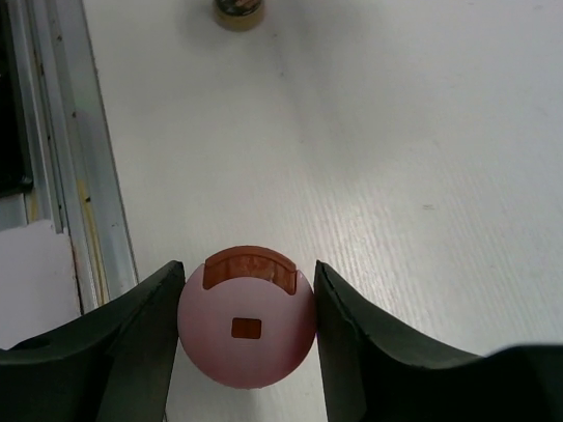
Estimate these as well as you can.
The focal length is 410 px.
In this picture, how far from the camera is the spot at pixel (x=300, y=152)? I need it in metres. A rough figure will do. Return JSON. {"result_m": 0.29}
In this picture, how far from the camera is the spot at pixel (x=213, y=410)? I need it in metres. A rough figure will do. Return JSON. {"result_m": 0.25}
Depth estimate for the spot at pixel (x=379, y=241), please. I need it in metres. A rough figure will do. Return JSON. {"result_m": 0.28}
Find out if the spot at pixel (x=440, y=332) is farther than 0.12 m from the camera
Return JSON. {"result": true}
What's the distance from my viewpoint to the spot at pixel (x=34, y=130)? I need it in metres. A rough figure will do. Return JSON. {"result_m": 0.29}
